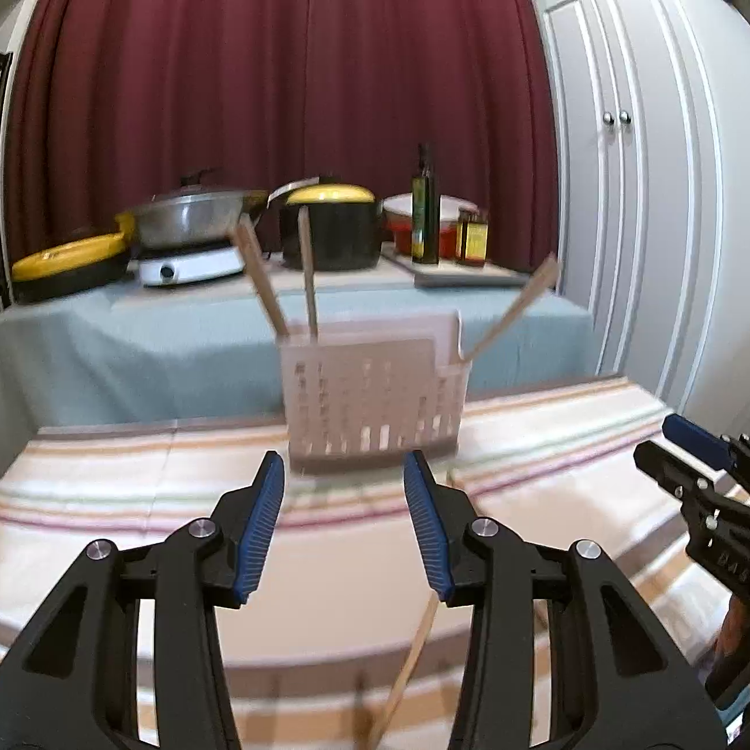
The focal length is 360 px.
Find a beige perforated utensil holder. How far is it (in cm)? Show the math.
Position in the image: (371, 392)
Opposite edges: (284, 398), (467, 383)
Apparent size = √((467 - 284)² + (398 - 383)²) = 184 px
Physical size ≈ 18.0 cm
Depth = focal length × physical size / apparent size = 360 × 18.0 / 184 = 35.2 cm
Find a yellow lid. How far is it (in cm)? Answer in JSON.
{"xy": [317, 194], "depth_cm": 62.8}
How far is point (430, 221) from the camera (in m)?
0.663
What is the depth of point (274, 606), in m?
0.217
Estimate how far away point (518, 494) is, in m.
0.315
